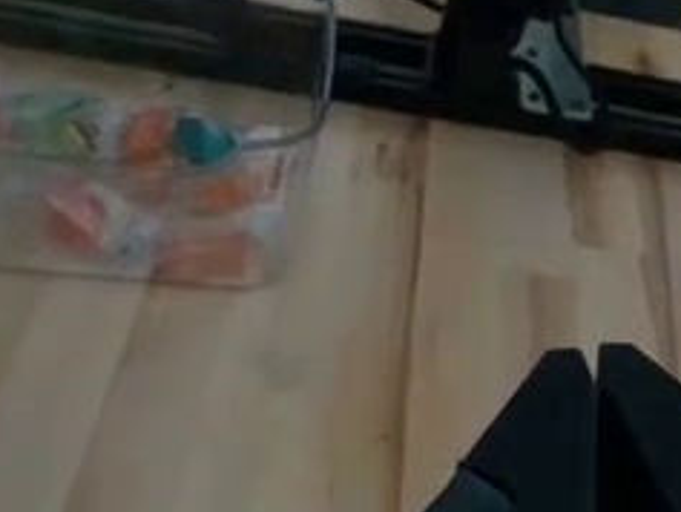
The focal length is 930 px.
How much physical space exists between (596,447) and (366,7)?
2.189ft

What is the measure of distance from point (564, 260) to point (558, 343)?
0.067 meters

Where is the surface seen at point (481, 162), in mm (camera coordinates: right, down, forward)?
(93, -61, 602)

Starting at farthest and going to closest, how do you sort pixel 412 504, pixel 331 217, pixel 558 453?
1. pixel 331 217
2. pixel 412 504
3. pixel 558 453

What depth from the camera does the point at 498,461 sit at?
0.249 feet

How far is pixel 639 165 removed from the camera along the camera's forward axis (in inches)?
24.43

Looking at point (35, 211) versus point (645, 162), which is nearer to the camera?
point (35, 211)

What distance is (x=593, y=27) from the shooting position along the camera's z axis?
2.453 feet

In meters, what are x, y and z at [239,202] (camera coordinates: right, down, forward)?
(-0.054, -0.030, 0.542)

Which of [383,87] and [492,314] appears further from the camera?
[383,87]

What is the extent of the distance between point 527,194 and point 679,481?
1.723 ft

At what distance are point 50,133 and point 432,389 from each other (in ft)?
0.879

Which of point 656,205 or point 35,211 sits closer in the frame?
point 35,211

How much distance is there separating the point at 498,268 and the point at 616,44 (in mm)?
299

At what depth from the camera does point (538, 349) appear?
0.494 meters

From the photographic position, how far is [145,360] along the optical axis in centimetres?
46.4

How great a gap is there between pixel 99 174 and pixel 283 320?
5.51 inches

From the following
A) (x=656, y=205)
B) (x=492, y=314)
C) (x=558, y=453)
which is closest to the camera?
(x=558, y=453)

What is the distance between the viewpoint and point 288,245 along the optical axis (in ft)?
1.736

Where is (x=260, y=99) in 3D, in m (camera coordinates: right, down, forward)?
(-0.050, -0.103, 0.624)

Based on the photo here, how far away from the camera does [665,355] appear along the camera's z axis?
0.499 metres

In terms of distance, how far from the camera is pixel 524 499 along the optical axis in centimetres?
6.9

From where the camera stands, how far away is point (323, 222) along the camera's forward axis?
546 millimetres
